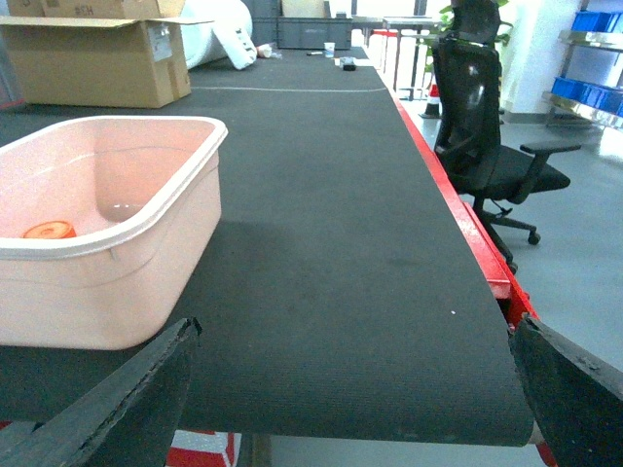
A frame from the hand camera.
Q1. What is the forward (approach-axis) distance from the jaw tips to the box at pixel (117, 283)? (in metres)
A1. About 0.178 metres

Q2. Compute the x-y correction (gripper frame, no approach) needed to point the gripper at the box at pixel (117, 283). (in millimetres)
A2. Left: 173 millimetres, down: 116 millimetres

